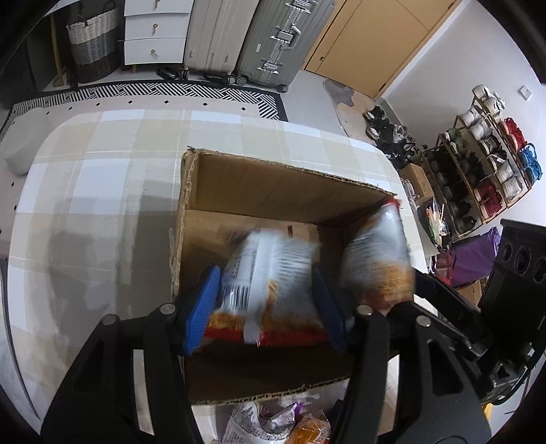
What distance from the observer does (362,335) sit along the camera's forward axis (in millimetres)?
64

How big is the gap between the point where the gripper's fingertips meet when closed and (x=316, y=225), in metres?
0.14

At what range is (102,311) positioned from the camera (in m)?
0.18

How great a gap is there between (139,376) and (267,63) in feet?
4.98

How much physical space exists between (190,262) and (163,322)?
0.440 ft

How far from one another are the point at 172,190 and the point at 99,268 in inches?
5.85

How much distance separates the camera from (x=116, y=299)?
19.5 cm

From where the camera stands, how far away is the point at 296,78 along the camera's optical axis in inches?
62.20

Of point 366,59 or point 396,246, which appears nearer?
point 396,246

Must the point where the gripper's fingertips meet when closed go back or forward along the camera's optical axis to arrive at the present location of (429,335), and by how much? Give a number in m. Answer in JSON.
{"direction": "back", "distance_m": 0.078}

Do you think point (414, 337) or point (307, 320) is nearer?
point (414, 337)

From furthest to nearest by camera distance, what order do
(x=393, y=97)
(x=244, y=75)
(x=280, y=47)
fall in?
1. (x=393, y=97)
2. (x=244, y=75)
3. (x=280, y=47)

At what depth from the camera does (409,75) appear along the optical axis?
1.88 metres

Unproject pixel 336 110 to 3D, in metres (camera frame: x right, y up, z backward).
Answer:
(0.589, 0.904, -1.575)

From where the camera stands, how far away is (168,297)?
220mm

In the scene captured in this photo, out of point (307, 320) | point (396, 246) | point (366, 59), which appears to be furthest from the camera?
point (366, 59)

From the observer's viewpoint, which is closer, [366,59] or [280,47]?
[280,47]

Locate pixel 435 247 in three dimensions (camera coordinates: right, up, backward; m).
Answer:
(0.911, -0.166, -0.871)

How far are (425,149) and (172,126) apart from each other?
2496 mm

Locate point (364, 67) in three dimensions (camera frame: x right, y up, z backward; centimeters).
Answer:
(111.1, 171.0, -178.3)

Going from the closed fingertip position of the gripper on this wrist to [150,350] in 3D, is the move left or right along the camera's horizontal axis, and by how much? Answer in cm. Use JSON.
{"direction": "left", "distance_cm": 3.8}

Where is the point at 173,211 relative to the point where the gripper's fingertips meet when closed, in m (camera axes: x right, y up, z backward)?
(-0.125, 0.041, -0.133)

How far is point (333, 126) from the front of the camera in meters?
1.43

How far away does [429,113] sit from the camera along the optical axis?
1.70 metres

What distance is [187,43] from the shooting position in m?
0.91

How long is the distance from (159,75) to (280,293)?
1.56 metres

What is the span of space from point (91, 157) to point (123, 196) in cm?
10.8
